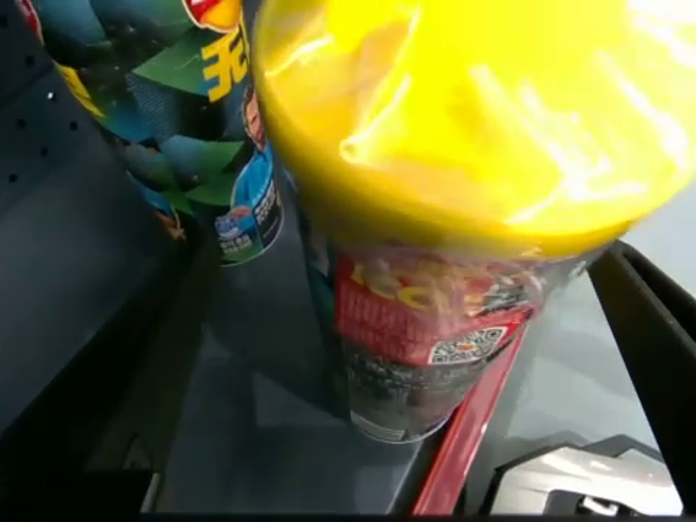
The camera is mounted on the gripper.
The camera is separated from the yellow lid at (471, 160) by 60 mm.
Checking the spot at (441, 150) against the spot at (419, 383), the farther from the camera turns out to be the spot at (419, 383).
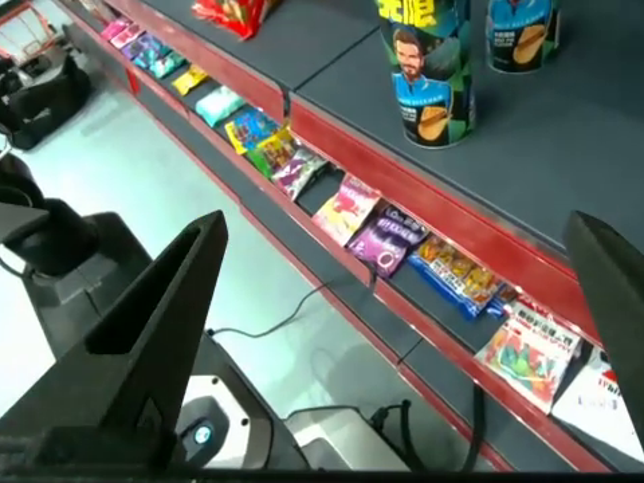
The camera is separated from the spot at (381, 163) by 399 mm.
Checking the spot at (254, 366) against the spot at (51, 51), the farther from the camera turns out to be the spot at (51, 51).
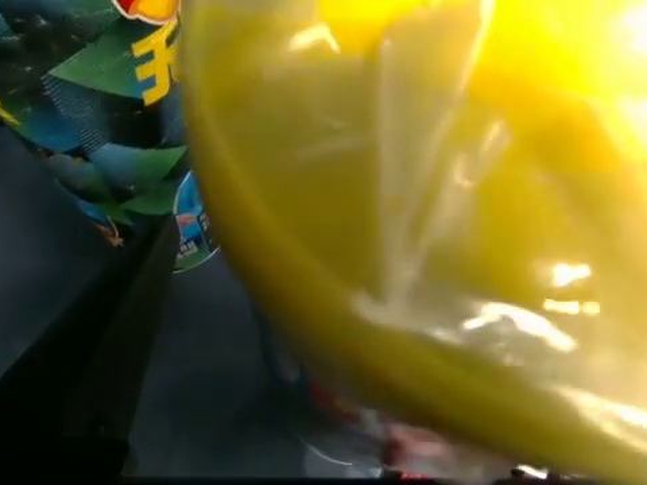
The camera is separated from the spot at (276, 384) by 221 mm.
Checking the spot at (205, 235) against the spot at (30, 116), the farther from the camera turns out to be the spot at (205, 235).
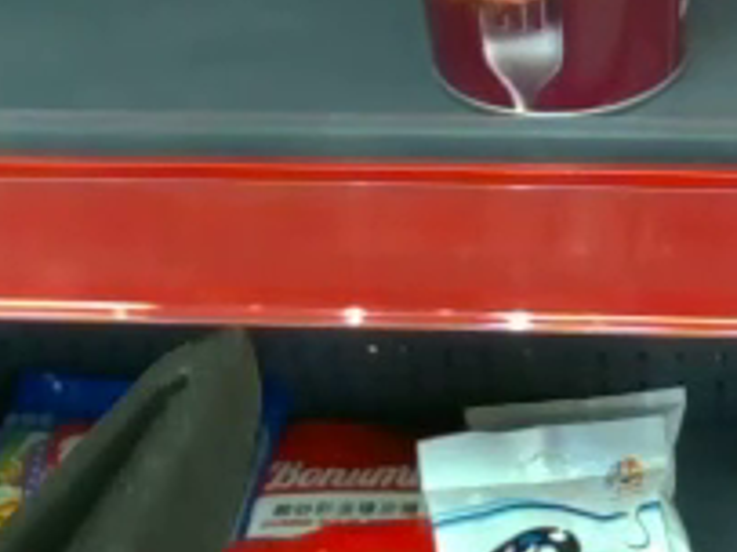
The camera is separated from the spot at (466, 147) by 280 mm.
Checking the spot at (277, 546) against the spot at (412, 237), the farther from the camera turns out to be the spot at (277, 546).
